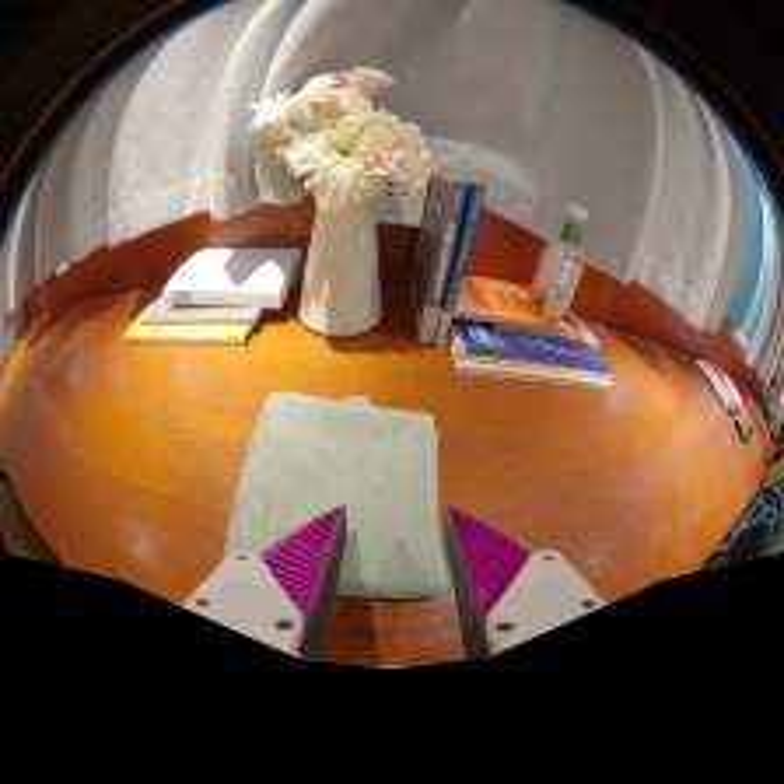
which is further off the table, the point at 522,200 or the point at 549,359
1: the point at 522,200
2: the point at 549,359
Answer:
1
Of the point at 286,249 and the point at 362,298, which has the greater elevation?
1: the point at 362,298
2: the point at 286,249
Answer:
2
